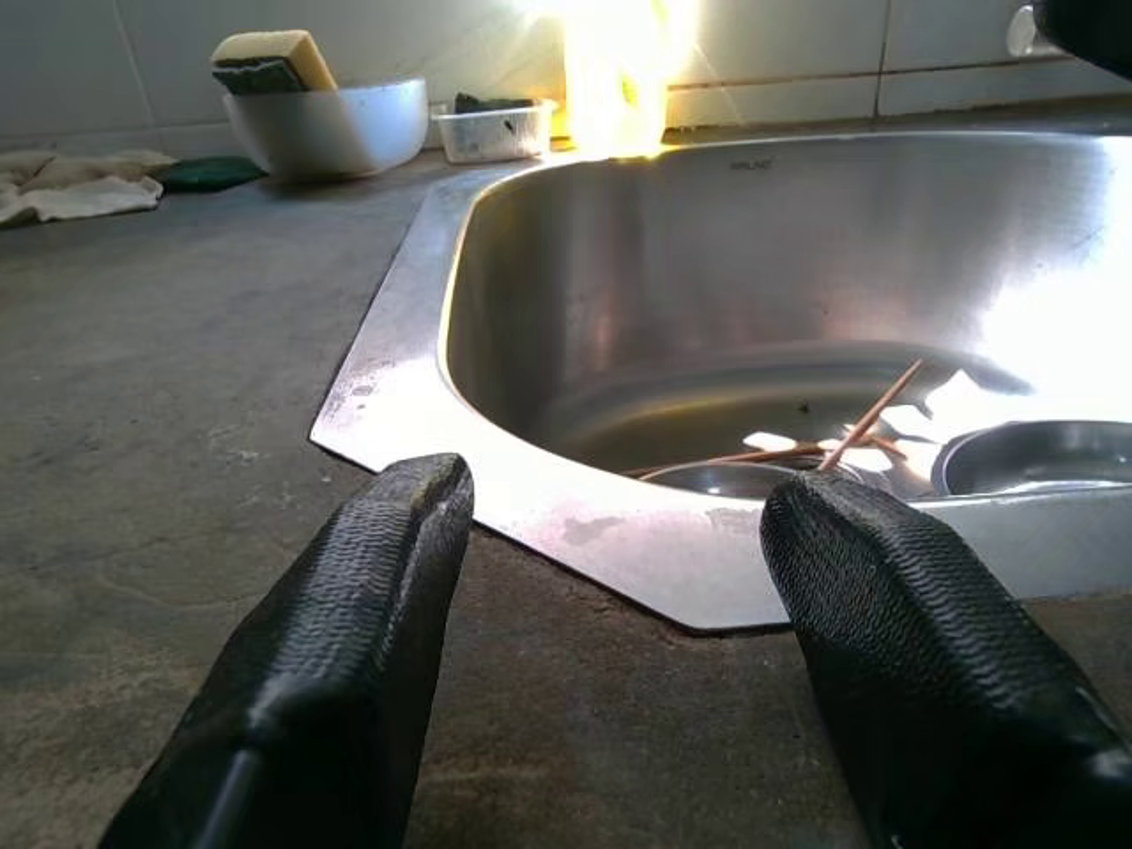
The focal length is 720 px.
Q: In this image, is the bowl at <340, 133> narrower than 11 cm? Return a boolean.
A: true
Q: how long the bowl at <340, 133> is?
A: 12.5 cm
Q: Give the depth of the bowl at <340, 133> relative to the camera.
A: 45.8 cm
